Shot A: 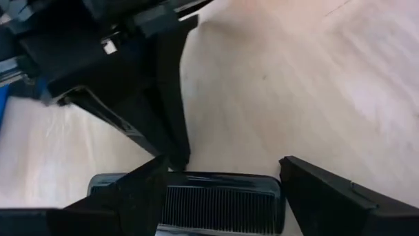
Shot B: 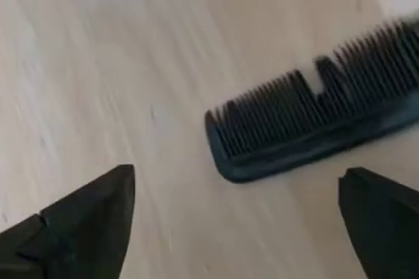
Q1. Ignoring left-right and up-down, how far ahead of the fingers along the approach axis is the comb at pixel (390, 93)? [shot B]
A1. 1.2 centimetres

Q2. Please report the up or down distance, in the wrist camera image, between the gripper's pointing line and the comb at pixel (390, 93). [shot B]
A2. 2.1 centimetres up

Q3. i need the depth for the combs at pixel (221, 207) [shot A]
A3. 10.5 centimetres

